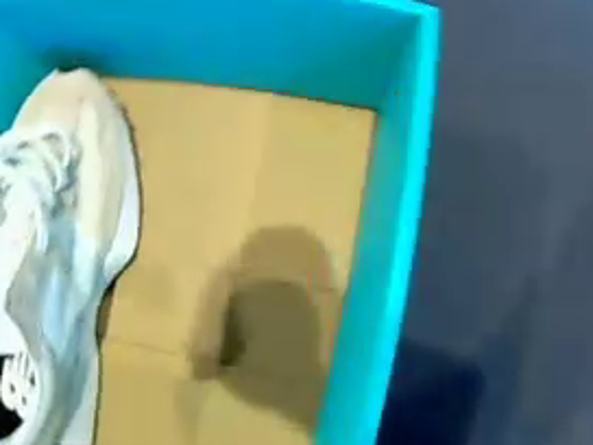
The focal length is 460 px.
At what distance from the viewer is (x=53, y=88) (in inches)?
11.33

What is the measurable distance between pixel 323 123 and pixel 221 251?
125mm

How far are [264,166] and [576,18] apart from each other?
371 mm

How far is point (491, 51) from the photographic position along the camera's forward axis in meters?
0.379

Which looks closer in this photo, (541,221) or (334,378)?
(334,378)

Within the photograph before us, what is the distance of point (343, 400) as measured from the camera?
0.237m

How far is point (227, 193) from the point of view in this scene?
34.1 cm

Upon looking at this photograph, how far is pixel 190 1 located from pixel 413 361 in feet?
0.950

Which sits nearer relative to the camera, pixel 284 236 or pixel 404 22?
pixel 404 22

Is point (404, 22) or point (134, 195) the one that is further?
point (134, 195)

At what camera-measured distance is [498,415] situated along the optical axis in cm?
32.0

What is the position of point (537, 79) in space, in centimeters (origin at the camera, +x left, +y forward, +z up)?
(-21.9, 37.5, 14.3)

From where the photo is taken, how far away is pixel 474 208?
35.0 centimetres

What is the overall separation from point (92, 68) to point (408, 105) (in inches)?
10.22

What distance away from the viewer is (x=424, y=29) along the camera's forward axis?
220 mm

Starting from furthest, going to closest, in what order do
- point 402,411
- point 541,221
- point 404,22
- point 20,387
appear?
1. point 541,221
2. point 402,411
3. point 20,387
4. point 404,22

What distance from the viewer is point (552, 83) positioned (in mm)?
375

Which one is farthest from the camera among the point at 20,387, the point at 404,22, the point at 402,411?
the point at 402,411

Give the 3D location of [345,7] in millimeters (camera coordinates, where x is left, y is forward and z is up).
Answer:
(-26, 232, 119)

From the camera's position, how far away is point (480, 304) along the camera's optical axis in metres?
0.336

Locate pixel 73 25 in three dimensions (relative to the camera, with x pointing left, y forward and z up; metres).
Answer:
(0.152, 0.275, 0.145)

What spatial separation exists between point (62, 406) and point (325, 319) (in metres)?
0.194

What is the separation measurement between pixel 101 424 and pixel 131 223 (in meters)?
0.155
